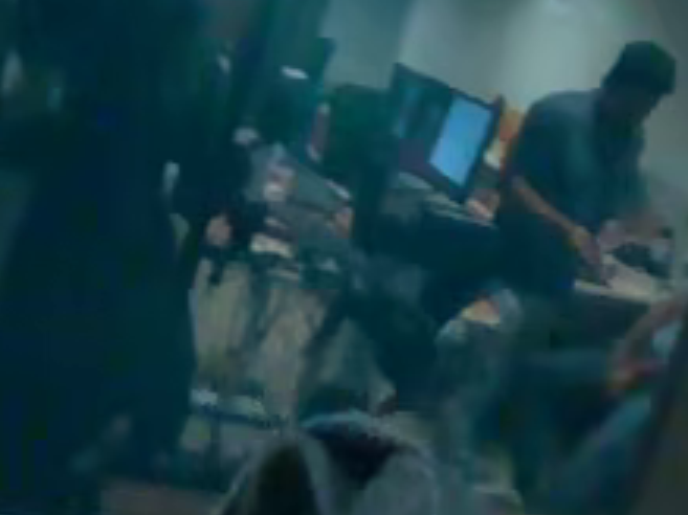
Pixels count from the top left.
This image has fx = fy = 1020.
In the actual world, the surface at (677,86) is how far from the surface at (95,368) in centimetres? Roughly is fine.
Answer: Straight line: 31 centimetres.
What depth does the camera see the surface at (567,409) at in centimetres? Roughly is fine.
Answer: The camera is 55 centimetres from the surface at (567,409).
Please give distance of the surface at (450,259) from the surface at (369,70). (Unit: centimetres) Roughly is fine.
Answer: About 10 centimetres apart.
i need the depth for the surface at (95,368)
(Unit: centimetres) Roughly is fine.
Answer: I'd estimate 50 centimetres.
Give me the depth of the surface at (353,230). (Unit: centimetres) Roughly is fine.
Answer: Depth: 50 centimetres.
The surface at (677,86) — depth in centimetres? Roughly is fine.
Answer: 49 centimetres, roughly.
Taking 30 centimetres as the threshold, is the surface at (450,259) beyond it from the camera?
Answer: Yep.
